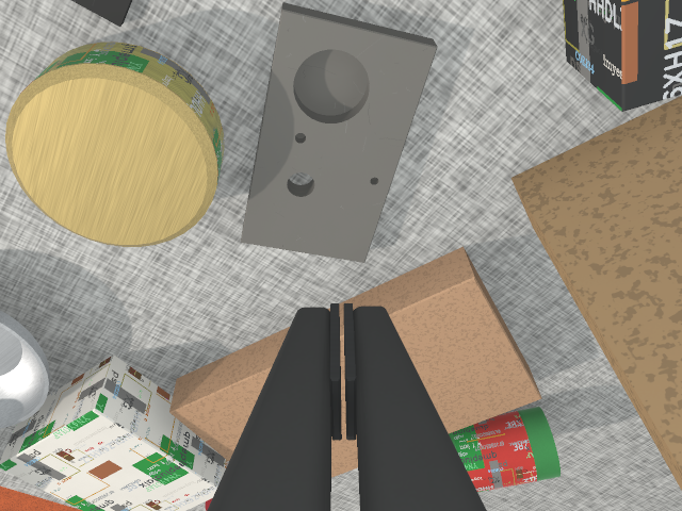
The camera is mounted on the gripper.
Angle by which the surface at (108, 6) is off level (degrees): 0°
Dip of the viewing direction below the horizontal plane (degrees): 53°
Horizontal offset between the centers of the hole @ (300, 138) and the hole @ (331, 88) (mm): 27 mm
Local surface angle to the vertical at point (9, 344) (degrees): 90°
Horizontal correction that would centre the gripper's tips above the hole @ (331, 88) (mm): 4 mm
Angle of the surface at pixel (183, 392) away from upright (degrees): 0°
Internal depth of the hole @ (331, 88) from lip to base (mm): 9 mm
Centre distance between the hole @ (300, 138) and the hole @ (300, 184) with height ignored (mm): 24 mm
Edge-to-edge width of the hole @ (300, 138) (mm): 5 mm
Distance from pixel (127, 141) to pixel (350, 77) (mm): 98 mm
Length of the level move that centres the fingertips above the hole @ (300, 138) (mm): 27 mm
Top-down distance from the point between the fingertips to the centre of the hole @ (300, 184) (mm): 50 mm
